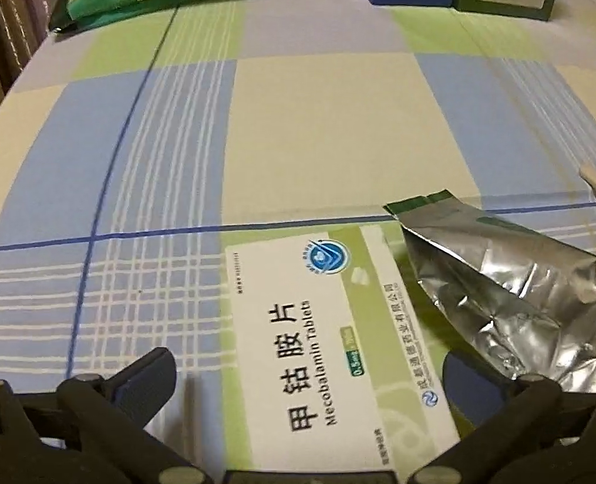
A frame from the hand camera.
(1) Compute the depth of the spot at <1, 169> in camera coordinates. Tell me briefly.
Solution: 0.256 meters or so.
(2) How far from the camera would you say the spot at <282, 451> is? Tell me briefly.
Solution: 0.157 meters, roughly.
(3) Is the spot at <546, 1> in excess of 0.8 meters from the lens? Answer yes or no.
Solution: no
